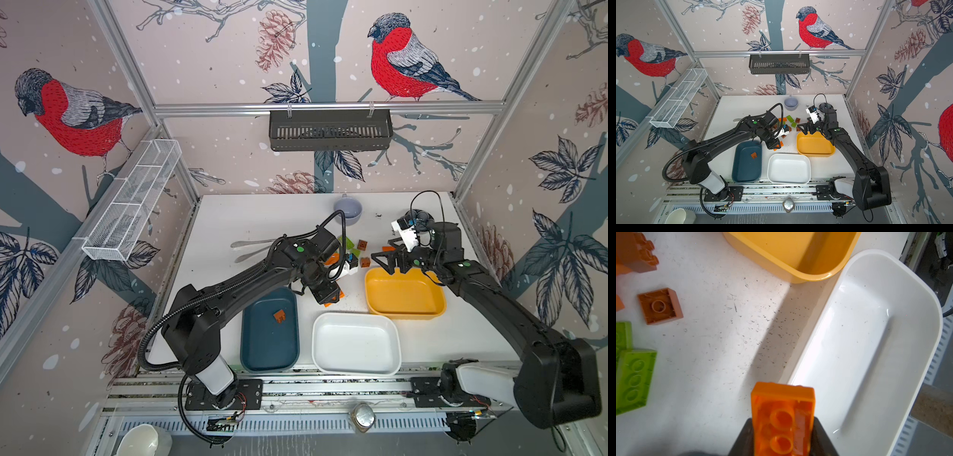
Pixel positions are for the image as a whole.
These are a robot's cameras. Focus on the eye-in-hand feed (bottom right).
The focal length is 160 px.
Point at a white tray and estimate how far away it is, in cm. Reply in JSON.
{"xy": [873, 342], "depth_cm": 26.0}
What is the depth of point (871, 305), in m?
0.26
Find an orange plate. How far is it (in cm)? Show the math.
Position in the image: (782, 408)
Opposite edges: (753, 430), (812, 430)
Apparent span = 812 − 753 = 59 px
Physical span ≈ 3.0 cm
Distance from the camera = focal length × physical span / apparent span = 160 × 3.0 / 59 = 8.1 cm
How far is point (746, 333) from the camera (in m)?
0.22
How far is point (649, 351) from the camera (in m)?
0.18
